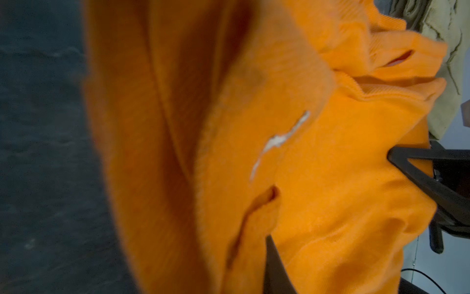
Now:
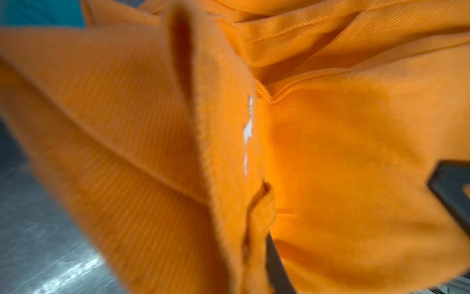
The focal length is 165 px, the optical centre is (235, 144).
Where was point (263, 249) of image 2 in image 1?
moved
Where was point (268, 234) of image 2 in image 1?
moved
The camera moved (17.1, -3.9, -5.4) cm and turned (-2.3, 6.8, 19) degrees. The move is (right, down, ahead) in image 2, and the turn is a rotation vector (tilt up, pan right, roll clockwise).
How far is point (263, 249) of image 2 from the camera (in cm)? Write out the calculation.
Match in image 1: it moved, so can't triangulate
Estimated depth: about 6.5 cm
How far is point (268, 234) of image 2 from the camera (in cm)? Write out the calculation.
Match in image 1: it moved, so can't triangulate
Estimated depth: about 7.1 cm
